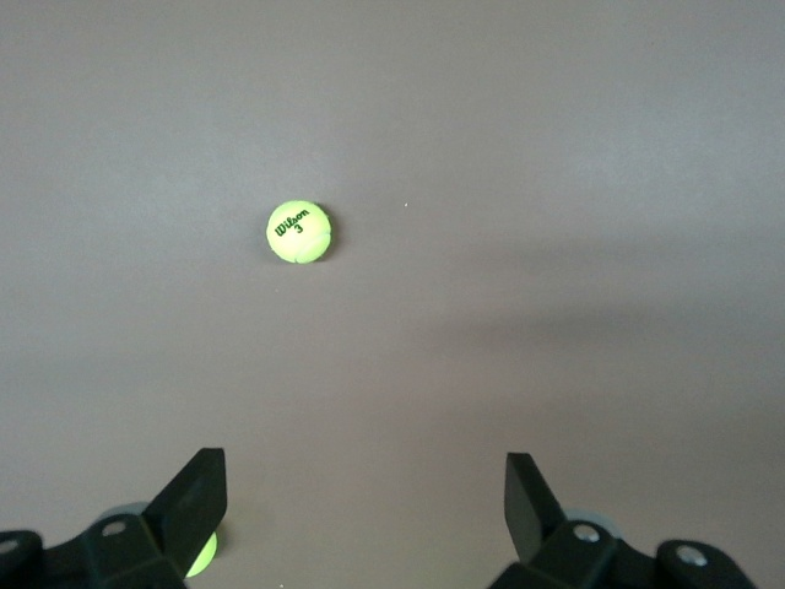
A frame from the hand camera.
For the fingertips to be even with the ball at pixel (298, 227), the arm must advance thirteen inches.
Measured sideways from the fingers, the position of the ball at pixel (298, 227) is four inches to the left.
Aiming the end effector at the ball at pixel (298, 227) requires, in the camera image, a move up.
